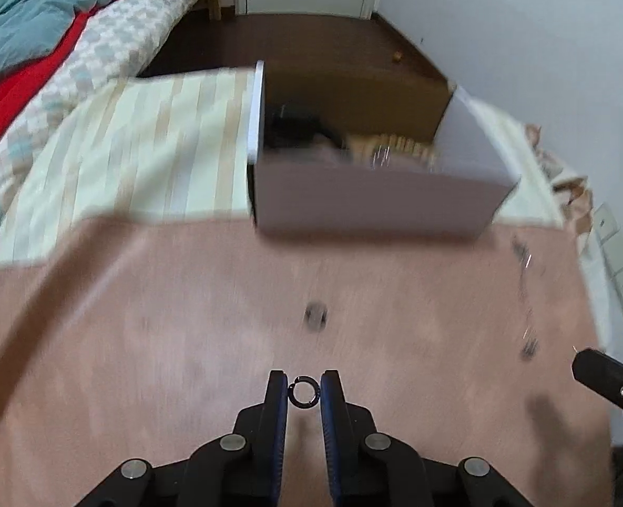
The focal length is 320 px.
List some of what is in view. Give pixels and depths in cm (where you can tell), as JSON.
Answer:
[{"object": "white open box", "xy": [373, 196], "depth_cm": 20.1}, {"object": "striped cloth", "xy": [142, 149], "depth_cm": 25.6}, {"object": "pink table", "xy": [142, 333], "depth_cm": 17.6}, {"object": "small dark ring", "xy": [303, 392]}]

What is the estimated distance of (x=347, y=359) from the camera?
183mm

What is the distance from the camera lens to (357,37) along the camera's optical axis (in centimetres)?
159.8

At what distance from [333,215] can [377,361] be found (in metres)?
0.098

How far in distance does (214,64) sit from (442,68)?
105.2 cm

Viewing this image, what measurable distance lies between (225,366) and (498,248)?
0.235 metres

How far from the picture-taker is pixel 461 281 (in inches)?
8.75

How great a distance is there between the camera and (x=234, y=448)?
2.59 inches

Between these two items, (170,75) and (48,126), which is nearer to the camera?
(48,126)

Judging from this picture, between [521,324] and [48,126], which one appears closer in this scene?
[521,324]

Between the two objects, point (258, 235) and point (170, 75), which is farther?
point (170, 75)

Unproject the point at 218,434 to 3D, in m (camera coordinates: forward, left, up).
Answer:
(0.152, 0.051, -0.098)

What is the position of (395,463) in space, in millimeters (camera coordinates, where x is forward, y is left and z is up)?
(61, -20, -47)

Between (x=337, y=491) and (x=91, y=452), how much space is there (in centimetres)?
16.7

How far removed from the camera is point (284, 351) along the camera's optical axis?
0.182 m

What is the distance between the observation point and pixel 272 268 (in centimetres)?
21.0

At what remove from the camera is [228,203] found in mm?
235

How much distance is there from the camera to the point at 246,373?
17.3 centimetres
